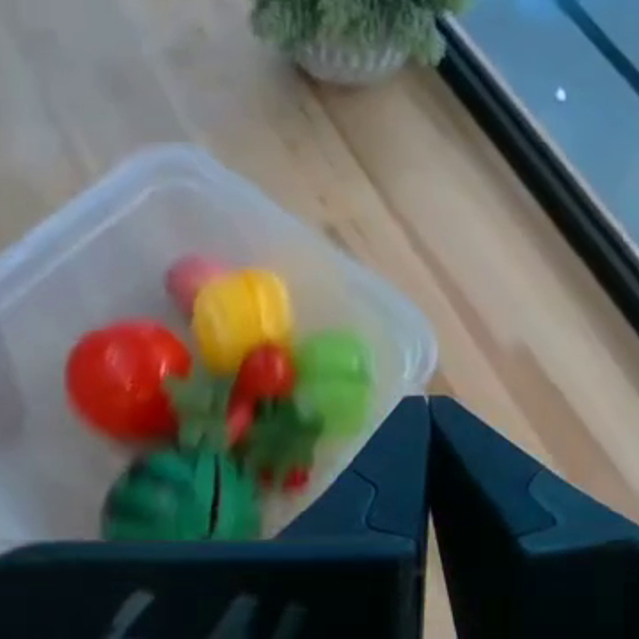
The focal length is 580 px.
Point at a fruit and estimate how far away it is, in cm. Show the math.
Pixel: (244, 311)
Edges: (196, 335), (289, 304)
Span in the image = √((289 − 196)² + (335 − 304)²) = 98 px
Actual span ≈ 4.4 cm
Distance = focal length × actual span / span in the image = 580 × 4.4 / 98 = 26.0 cm
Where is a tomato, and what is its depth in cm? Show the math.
Pixel: (128, 354)
Edges: (128, 322), (128, 439)
Span in the image = 439 − 322 = 117 px
Actual span ≈ 5.1 cm
Distance = focal length × actual span / span in the image = 580 × 5.1 / 117 = 25.3 cm
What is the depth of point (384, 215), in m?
0.36
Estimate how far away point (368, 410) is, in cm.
26.2
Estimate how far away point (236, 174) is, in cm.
35.3
